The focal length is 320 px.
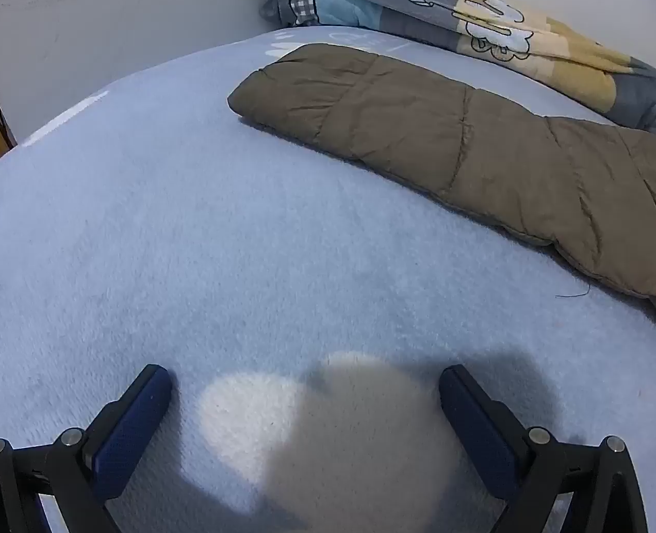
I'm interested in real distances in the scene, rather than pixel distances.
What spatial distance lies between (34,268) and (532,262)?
0.717ft

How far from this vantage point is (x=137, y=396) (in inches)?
2.59

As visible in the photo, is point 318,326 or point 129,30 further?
point 129,30

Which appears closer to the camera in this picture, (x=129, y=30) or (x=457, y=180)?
(x=457, y=180)

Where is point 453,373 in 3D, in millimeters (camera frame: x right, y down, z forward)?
(35, 29, 79)

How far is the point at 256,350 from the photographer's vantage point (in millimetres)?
87

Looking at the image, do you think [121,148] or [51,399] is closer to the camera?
[51,399]

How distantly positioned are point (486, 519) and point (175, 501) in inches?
3.26

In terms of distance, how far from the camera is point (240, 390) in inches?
3.10

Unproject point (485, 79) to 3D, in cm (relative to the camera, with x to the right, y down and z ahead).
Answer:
(18.7, -21.8, 28.9)

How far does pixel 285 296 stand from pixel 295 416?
0.125 ft

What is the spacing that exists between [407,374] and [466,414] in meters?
0.021

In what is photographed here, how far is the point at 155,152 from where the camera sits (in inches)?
6.03

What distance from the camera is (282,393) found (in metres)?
0.079

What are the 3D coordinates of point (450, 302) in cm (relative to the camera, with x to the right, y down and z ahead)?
(4.1, 1.2, 9.9)

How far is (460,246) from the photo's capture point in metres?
0.115

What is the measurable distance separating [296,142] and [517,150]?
11.7 centimetres

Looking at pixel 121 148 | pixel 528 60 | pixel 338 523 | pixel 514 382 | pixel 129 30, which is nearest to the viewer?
pixel 338 523

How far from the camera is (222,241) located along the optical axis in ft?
0.366

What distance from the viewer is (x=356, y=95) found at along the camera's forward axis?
0.505 feet

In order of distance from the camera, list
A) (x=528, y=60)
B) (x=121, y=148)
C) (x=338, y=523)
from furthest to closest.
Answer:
(x=528, y=60) → (x=121, y=148) → (x=338, y=523)

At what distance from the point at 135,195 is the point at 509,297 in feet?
0.546

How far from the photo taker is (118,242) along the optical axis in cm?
11.0
